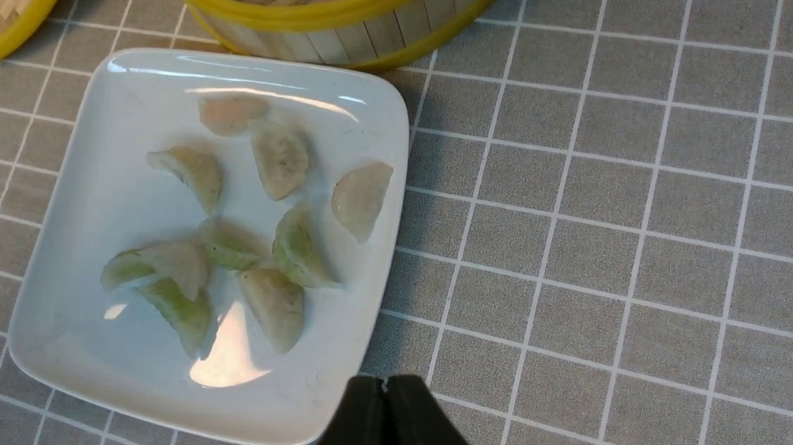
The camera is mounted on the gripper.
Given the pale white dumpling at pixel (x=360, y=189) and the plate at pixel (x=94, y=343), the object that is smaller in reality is the pale white dumpling.
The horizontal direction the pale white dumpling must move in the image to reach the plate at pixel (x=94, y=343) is left.
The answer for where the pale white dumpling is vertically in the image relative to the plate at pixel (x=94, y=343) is up.
